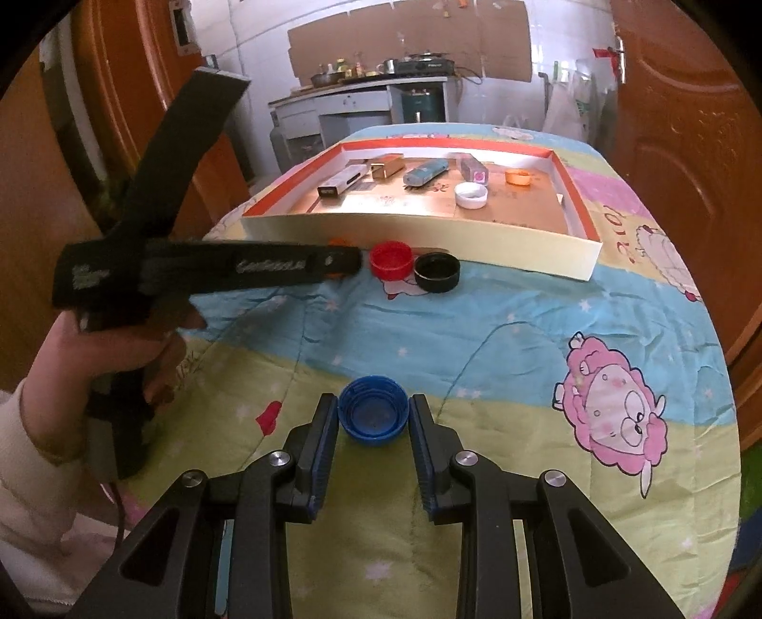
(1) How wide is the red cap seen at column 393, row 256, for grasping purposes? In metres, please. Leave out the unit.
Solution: 0.030
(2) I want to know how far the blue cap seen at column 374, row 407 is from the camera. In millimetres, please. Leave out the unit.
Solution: 126
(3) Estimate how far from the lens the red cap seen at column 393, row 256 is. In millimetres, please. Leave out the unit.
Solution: 204
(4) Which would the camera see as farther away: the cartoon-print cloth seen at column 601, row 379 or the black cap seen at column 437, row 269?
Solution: black cap
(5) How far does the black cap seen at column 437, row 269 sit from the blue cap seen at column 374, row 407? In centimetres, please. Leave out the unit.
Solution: 10.4
